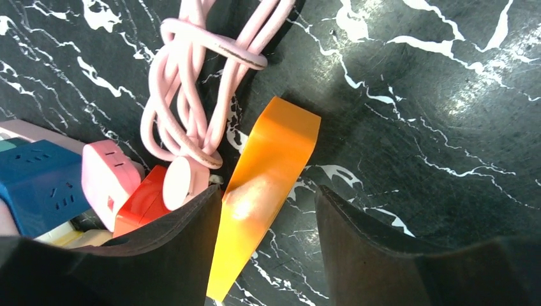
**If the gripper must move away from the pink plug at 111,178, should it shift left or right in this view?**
Right.

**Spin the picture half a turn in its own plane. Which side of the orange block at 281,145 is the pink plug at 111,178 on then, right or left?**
Right.

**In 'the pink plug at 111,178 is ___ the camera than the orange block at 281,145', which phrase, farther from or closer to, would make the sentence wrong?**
Closer to.

